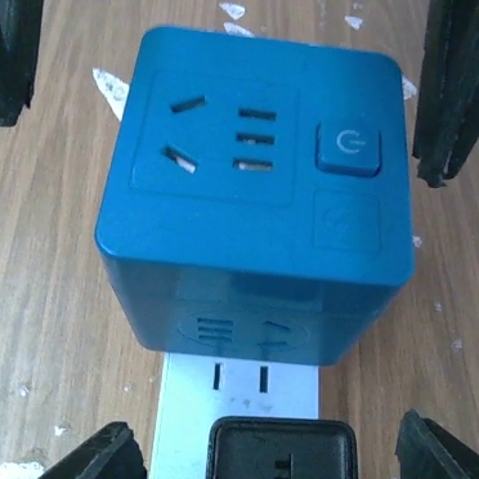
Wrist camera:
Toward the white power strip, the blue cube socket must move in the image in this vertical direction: down.
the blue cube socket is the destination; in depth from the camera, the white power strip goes closer
